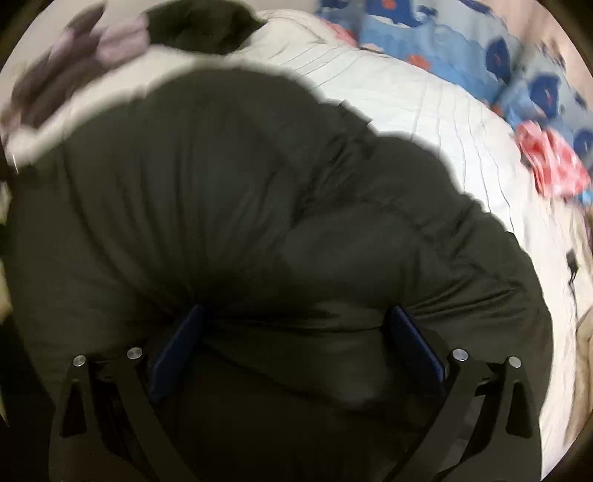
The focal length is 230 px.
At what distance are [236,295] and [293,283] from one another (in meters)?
0.031

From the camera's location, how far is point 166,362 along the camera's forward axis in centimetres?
7.1

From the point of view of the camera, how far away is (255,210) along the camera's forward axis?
0.395 ft

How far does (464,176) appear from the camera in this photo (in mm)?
316

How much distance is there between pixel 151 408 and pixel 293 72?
777 millimetres

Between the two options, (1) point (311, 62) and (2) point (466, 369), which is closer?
(2) point (466, 369)

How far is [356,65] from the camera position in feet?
2.042

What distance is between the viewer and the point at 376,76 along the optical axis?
0.593 m

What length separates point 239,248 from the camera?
0.116 meters

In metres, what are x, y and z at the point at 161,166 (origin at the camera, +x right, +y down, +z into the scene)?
(-0.080, -0.046, 0.116)

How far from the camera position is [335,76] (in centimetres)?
57.0

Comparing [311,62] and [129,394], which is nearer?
[129,394]

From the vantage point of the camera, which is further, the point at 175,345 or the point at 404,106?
the point at 404,106

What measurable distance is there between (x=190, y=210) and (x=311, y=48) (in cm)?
92.7

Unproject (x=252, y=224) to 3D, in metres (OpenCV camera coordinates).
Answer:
(-0.022, -0.010, 0.118)

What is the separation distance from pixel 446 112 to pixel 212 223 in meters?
0.766

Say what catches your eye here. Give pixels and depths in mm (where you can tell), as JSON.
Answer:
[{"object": "white quilted bed", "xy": [426, 100], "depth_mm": 541}, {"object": "puffy black jacket", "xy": [259, 208]}]

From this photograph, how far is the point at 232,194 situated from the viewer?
0.393 feet
